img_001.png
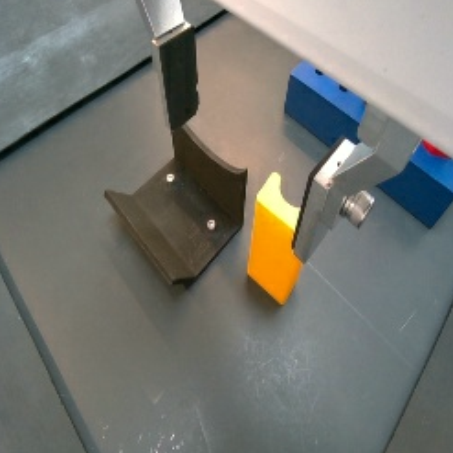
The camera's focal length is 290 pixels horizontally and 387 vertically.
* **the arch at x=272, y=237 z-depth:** 0.25 meters
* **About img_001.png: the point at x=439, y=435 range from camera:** 0.23 meters
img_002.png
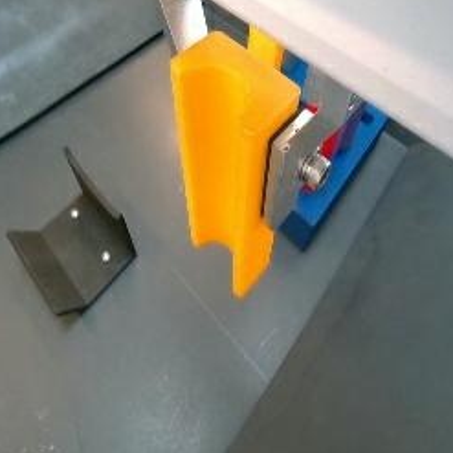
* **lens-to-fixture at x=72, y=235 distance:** 0.39 meters
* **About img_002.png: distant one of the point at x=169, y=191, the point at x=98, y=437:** The point at x=169, y=191
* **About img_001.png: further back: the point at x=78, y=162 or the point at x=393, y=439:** The point at x=78, y=162
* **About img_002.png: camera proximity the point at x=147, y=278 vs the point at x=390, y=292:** The point at x=390, y=292
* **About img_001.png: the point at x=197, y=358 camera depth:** 0.28 meters
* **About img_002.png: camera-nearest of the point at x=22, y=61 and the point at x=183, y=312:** The point at x=183, y=312
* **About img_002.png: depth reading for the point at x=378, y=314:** 0.29 meters
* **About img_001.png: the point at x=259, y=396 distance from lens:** 0.26 meters
